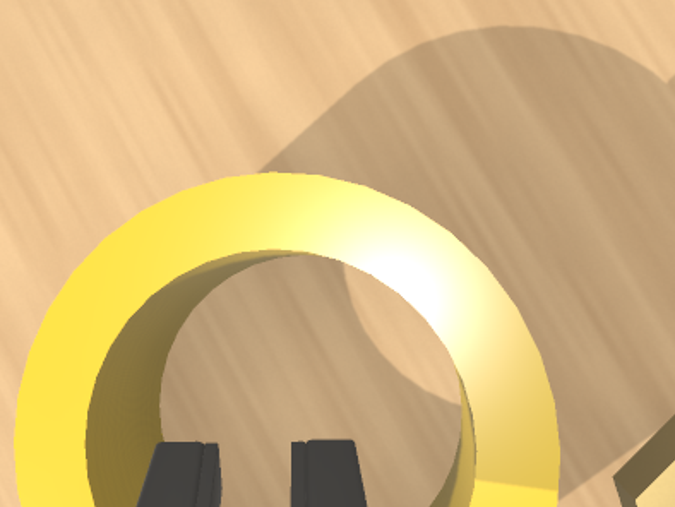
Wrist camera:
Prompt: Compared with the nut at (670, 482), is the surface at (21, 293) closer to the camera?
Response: nope

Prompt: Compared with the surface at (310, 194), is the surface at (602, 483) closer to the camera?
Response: nope

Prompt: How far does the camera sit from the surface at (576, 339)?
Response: It's 0.200 m away.

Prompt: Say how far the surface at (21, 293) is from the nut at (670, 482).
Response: Best guess: 0.162 m.

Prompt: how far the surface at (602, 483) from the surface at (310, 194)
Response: That's roughly 0.103 m.

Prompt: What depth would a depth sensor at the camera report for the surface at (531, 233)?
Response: The camera is 0.201 m from the surface at (531, 233).

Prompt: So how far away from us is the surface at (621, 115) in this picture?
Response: Roughly 0.200 m from the viewpoint.

